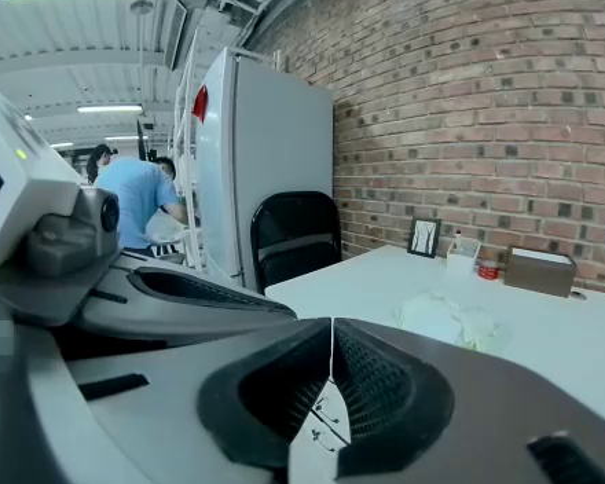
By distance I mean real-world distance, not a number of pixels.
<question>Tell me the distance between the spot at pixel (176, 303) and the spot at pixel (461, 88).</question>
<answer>About 90.8 cm.</answer>
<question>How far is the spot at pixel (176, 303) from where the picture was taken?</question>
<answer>About 8.0 cm.</answer>
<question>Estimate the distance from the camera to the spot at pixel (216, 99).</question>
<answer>About 65.0 cm.</answer>
